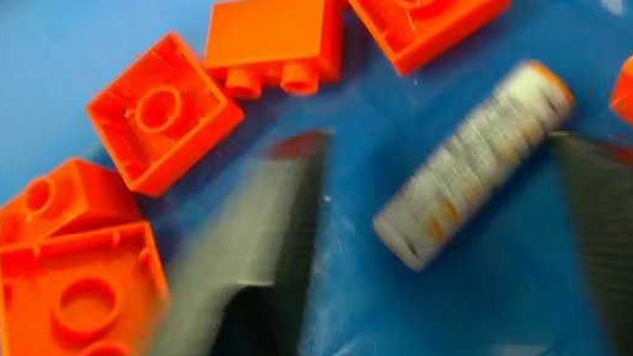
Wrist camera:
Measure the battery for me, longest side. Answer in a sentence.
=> The actual length of the battery is close to 52 mm.
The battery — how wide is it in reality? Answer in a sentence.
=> The real width of the battery is roughly 15 mm.
